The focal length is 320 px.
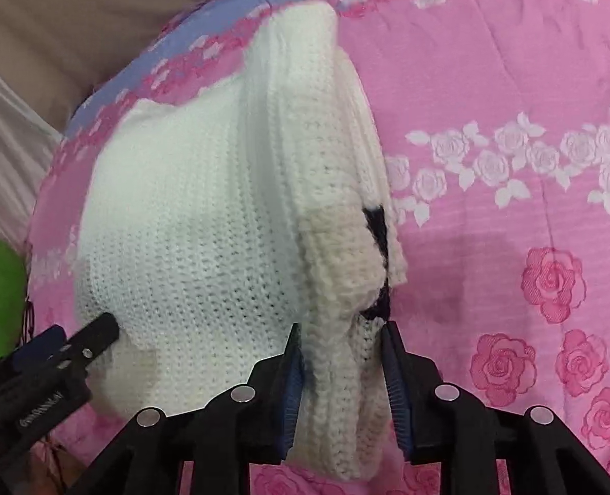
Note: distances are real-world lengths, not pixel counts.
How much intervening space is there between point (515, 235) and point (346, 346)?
0.106m

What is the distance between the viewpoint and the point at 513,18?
0.180m

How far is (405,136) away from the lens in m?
0.185

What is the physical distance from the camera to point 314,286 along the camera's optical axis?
0.346ft

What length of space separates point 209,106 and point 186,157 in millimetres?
39

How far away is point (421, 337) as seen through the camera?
0.470 feet

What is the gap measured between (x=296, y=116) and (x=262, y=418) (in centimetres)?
10.4

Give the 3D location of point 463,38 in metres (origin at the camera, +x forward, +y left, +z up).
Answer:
(0.194, -0.122, 0.173)

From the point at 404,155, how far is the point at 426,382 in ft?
0.463

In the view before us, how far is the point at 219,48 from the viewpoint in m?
0.351

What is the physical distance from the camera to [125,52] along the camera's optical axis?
0.597 m

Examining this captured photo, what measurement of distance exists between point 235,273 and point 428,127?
14.5cm

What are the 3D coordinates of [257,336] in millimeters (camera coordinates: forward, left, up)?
(136, 22, -39)

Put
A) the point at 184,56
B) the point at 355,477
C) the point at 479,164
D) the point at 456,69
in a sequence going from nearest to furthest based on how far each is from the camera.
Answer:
the point at 355,477 → the point at 479,164 → the point at 456,69 → the point at 184,56

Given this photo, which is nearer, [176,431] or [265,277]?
[176,431]

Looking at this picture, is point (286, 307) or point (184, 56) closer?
point (286, 307)

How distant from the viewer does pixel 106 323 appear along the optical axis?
0.162 m

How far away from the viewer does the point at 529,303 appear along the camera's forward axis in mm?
125

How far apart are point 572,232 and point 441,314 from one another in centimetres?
8.5

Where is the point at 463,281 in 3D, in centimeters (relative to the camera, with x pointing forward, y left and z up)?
(14.3, -7.8, -1.7)

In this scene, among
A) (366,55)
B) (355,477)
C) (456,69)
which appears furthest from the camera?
(366,55)

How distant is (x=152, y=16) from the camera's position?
1.731 feet

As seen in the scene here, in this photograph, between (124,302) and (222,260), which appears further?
(124,302)
